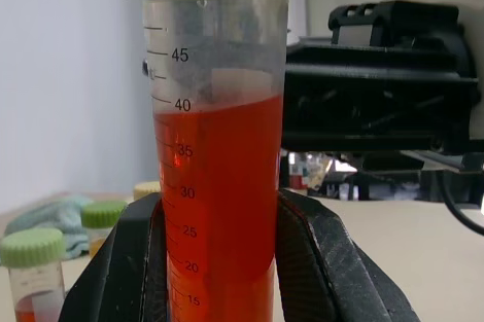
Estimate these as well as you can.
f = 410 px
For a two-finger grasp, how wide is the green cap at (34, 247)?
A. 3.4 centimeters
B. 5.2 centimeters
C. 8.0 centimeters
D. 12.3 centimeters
A. 3.4 centimeters
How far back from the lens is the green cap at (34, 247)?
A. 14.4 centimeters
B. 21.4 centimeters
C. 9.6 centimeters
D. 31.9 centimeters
B. 21.4 centimeters
